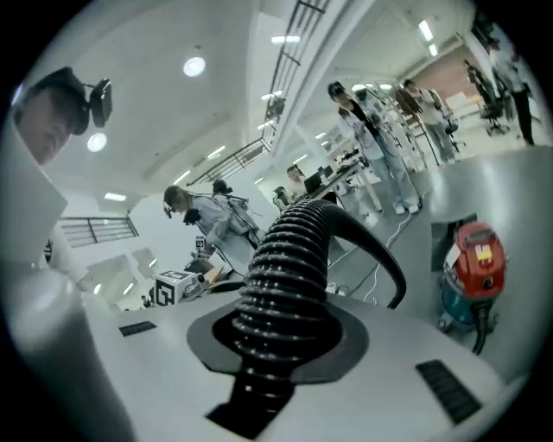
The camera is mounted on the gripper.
Report the depth value at point (340, 121). (in centimeters) No need to be exact. Write numbers in words.
Answer: one hundred fourteen centimetres
So which is further, point (365, 262) or point (362, 223)?
Answer: point (362, 223)
Is the camera closer to point (361, 295) than to point (359, 261)?
Answer: yes
